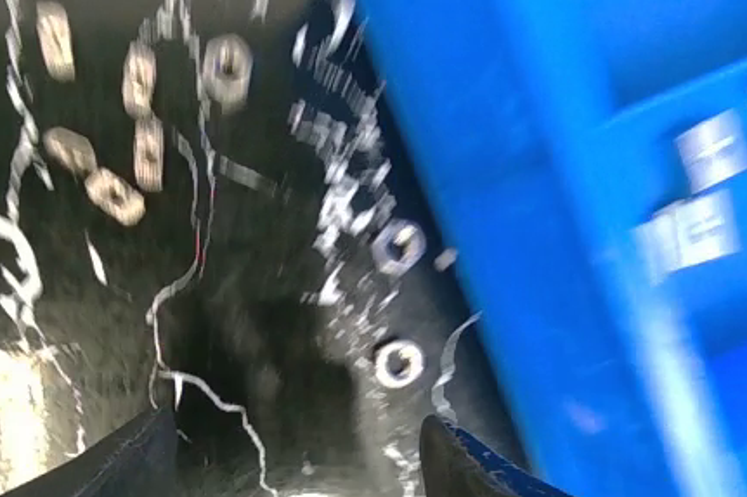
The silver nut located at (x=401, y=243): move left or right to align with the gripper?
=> left
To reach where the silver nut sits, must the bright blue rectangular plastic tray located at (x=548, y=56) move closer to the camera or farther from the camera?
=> farther
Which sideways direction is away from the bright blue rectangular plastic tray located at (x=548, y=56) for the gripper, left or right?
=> left
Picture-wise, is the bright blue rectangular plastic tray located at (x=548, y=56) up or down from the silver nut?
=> up
